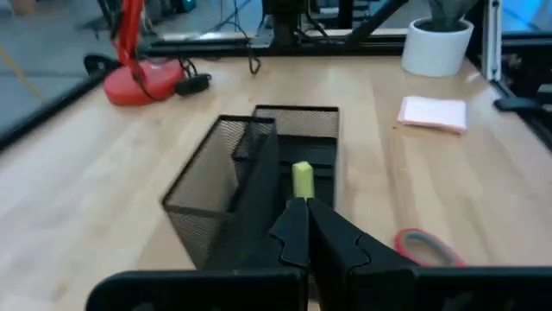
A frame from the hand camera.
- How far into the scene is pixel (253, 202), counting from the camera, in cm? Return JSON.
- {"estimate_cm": 19.7}
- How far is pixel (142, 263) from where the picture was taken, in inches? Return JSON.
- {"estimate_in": 9.9}
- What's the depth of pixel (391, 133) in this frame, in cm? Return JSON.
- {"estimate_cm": 36.4}
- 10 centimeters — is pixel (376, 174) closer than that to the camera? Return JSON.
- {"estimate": false}
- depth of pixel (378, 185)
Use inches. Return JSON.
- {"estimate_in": 11.8}
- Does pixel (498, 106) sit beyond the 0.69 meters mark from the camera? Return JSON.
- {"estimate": false}
